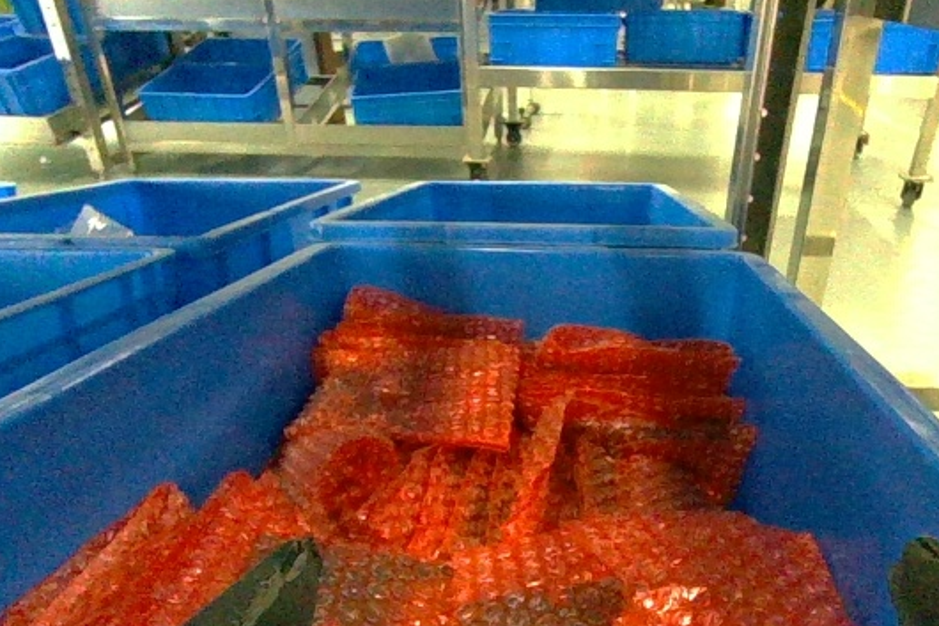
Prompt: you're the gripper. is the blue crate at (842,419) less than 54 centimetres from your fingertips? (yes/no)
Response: yes

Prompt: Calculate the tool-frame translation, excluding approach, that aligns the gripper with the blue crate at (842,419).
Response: right 12.3 centimetres, then down 9.2 centimetres

